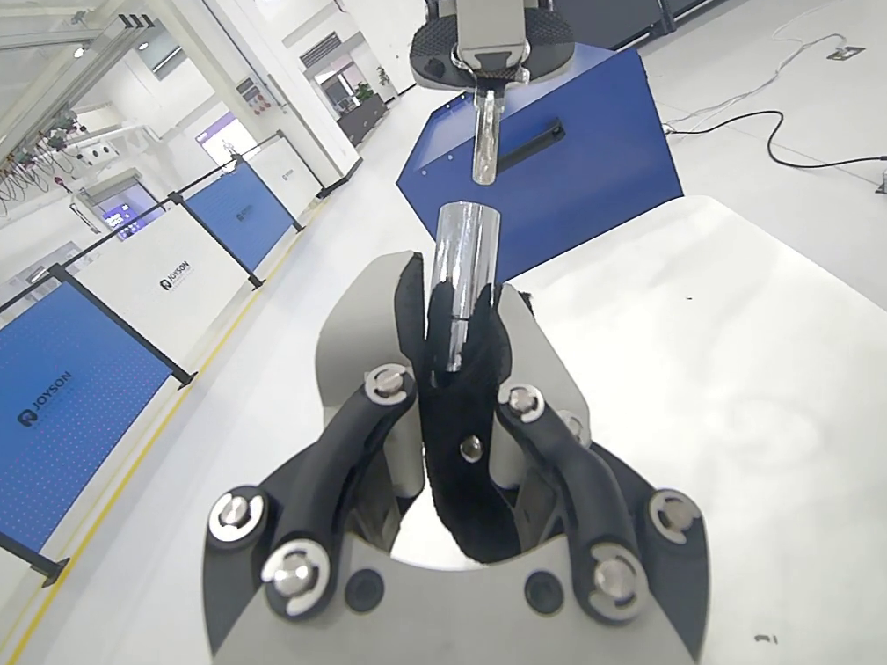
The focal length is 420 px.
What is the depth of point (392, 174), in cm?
505.5
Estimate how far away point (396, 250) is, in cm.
298.7
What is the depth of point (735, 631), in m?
0.237
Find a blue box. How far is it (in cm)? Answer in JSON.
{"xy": [587, 176], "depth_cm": 65.5}
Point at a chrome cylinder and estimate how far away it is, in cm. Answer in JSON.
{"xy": [461, 255], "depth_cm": 12.4}
